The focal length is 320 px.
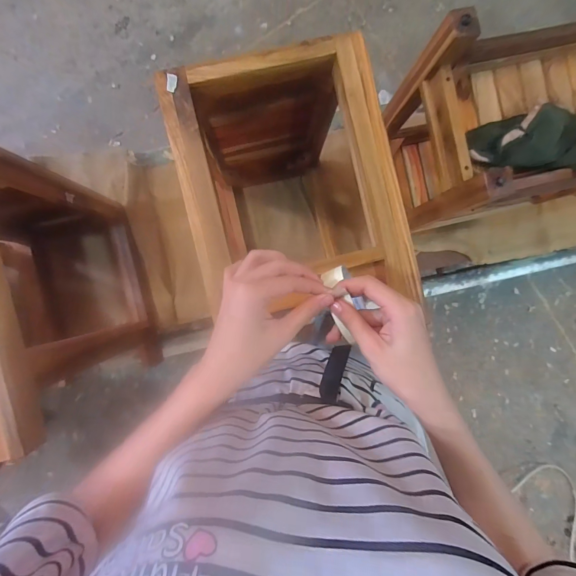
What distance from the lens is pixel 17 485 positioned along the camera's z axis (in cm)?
123.4

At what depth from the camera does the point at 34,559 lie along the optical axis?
0.679 feet

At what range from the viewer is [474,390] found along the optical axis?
1459 millimetres

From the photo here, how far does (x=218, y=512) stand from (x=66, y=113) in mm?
1700

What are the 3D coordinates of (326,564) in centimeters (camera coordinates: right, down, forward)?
(1.8, 12.5, 14.7)

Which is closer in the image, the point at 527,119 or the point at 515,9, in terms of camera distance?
the point at 527,119

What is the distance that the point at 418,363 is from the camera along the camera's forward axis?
10.74 inches

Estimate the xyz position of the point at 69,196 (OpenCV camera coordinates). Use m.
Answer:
(-0.473, -0.199, 0.705)

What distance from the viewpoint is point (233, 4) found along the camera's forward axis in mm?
1356

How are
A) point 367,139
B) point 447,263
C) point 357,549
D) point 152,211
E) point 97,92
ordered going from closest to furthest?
point 357,549 → point 367,139 → point 152,211 → point 447,263 → point 97,92

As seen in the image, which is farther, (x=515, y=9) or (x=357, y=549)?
(x=515, y=9)

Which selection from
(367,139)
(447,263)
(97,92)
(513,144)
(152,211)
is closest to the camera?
(367,139)

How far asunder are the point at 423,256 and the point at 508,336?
724mm

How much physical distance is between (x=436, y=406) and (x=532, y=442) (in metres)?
1.613

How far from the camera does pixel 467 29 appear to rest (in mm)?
527

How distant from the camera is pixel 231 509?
0.530ft

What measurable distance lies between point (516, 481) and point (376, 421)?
1708 mm

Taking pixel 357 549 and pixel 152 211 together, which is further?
pixel 152 211

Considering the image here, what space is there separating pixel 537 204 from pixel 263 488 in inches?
46.24

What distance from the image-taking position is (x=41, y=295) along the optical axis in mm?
912

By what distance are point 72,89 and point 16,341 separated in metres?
1.349

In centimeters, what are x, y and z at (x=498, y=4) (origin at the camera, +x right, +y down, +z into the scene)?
(85.9, -115.5, 132.4)

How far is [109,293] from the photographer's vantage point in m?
0.957
